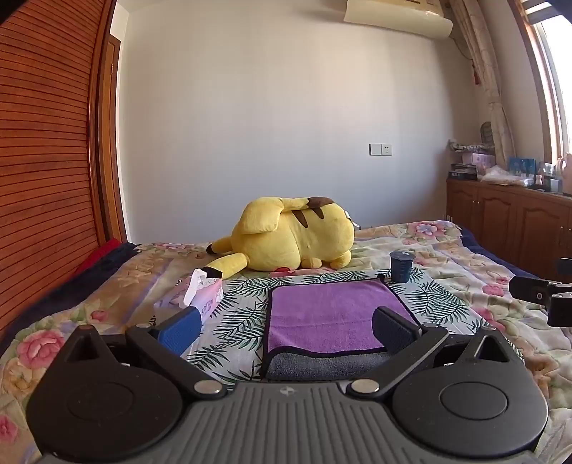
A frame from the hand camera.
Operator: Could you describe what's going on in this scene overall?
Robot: A black gripper reaches in over a surface covered with floral and leaf-patterned fabric, where a purple cloth with a dark border is laid out. A yellow plush toy, a dark blue cup and a small pink and white item sit around it. Behind are a plain pale wall, a slatted wooden panel on the left, and a wooden cabinet by a window on the right.
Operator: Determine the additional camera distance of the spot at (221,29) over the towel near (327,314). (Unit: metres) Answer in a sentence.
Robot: That's about 0.88 m.
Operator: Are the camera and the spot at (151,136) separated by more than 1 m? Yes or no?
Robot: yes
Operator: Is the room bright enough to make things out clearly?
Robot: Yes, bright and clear
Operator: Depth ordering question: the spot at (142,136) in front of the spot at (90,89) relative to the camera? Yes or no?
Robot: no
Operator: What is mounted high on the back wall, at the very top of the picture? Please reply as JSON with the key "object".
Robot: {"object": "air conditioner"}
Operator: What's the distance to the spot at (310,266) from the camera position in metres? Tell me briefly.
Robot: 0.79 m.
